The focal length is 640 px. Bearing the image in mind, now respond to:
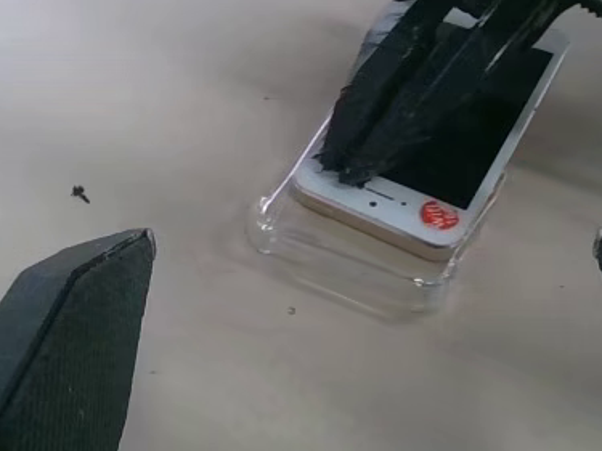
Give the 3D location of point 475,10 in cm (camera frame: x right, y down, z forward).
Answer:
(5.1, -6.2, 18.1)

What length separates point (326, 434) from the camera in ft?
0.432

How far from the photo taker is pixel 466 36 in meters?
0.175

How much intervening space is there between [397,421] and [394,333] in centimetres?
2.3

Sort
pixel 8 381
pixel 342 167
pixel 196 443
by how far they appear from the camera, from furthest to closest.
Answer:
pixel 342 167
pixel 196 443
pixel 8 381

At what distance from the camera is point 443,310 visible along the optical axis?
0.155 meters

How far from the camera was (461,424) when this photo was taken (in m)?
0.133

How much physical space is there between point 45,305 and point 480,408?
0.099m

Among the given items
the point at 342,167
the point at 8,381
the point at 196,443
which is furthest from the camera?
the point at 342,167

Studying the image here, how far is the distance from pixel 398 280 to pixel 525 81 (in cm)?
9.0

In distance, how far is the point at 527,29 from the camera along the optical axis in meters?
0.177

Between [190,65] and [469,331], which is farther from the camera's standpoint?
[190,65]

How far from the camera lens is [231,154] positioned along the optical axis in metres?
0.191

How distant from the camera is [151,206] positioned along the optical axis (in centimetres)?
17.6

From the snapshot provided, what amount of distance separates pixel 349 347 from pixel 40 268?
0.085m

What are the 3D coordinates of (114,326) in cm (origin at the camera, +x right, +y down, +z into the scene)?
(-2.5, 1.3, 8.5)

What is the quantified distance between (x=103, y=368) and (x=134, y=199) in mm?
103

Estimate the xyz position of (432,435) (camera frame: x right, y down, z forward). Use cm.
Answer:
(2.8, 4.4, 13.1)

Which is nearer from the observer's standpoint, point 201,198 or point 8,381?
point 8,381

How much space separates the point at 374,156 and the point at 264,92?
58 millimetres

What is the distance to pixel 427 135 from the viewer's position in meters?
0.173

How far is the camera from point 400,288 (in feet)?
0.524

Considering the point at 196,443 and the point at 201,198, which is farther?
the point at 201,198
